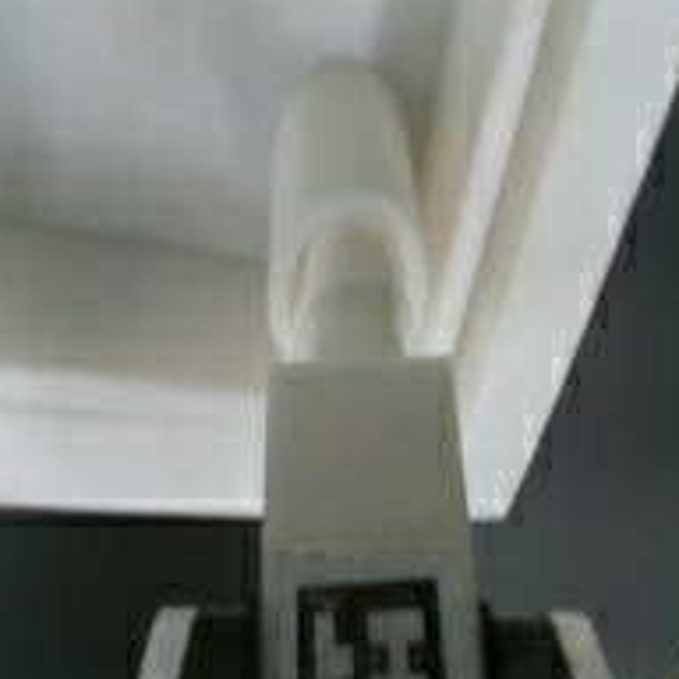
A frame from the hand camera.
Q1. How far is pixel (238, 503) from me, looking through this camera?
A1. ~14.0 centimeters

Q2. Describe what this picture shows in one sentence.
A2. A gripper holds a pale block with a black-and-white square marker on it, lined up with an open white tube in the corner of a larger white piece.

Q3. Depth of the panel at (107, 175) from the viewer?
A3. ~12.8 centimeters

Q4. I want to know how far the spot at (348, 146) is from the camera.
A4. ~10.7 centimeters

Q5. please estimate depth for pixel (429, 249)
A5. ~12.7 centimeters

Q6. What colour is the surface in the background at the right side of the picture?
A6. The background surface is dark grey.

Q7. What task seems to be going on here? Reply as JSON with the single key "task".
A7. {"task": "fitting a held part into a hollow tube in the corner of a larger piece"}

